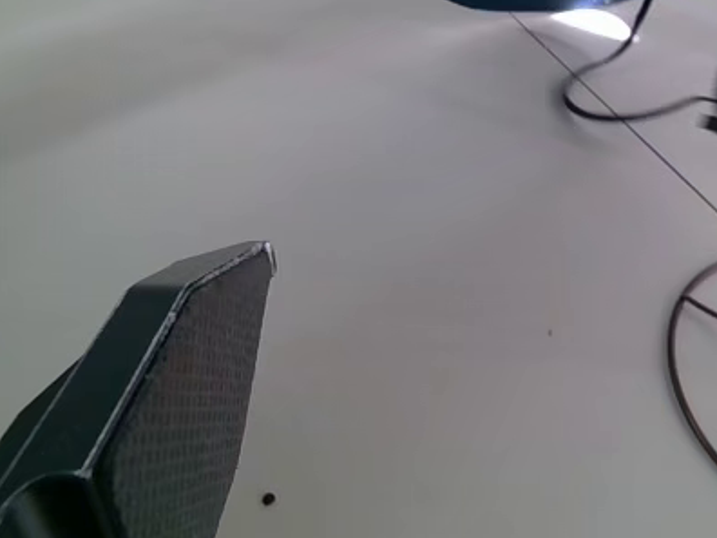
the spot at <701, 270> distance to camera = 13.9 inches
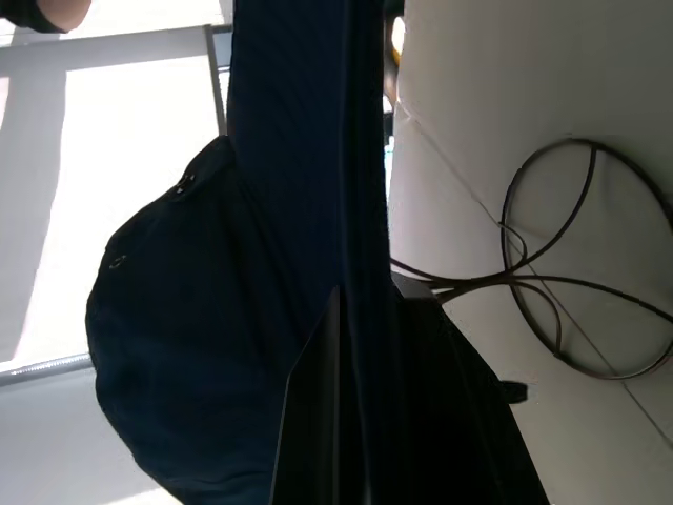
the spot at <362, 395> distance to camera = 2.5 inches
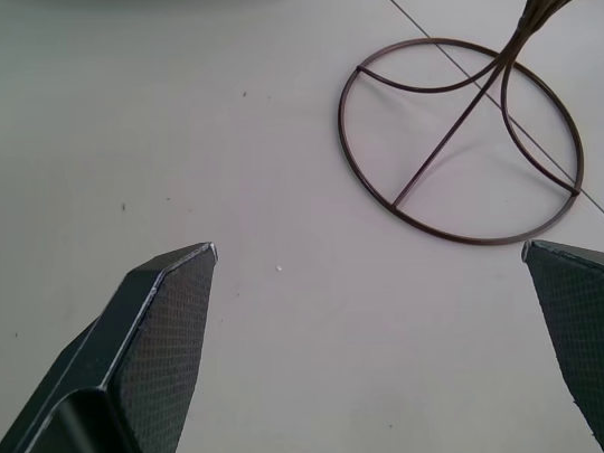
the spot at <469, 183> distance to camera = 10.0 inches
